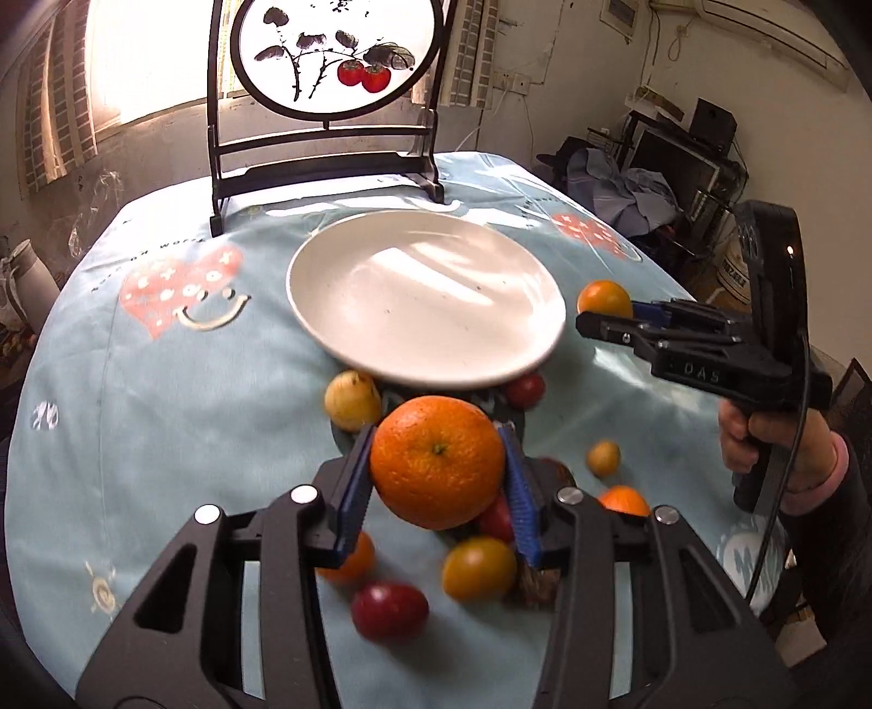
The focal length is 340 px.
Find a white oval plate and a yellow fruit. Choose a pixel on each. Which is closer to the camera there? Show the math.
White oval plate: pixel (416, 299), depth ≈ 31.3 cm
Yellow fruit: pixel (352, 400), depth ≈ 20.3 cm
Comparison: 20.3 < 31.3
Answer: yellow fruit
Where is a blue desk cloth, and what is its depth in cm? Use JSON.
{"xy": [183, 427], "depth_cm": 18.4}
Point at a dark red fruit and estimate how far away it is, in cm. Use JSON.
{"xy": [386, 611], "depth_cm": 11.7}
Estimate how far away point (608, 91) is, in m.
1.089
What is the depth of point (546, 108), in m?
1.113
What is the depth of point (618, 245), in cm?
49.4
